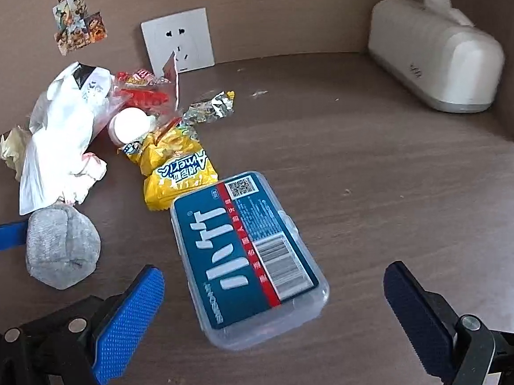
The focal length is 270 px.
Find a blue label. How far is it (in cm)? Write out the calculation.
Position in the image: (248, 256)
Edges: (189, 267), (286, 227)
Size in the image = √((286 − 189)² + (267 − 227)²) = 105 px
True size ≈ 4.8 cm
Distance = focal length × true size ÷ size in the image = 270 × 4.8 ÷ 105 = 12.3 cm
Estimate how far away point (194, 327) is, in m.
0.12
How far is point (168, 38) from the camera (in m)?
0.29
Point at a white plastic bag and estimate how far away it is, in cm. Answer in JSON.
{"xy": [57, 141], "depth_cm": 13.8}
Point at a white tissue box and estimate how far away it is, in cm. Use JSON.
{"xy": [434, 57], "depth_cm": 20.7}
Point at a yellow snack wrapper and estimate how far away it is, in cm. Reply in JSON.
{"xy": [177, 168], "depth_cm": 16.9}
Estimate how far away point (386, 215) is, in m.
0.16
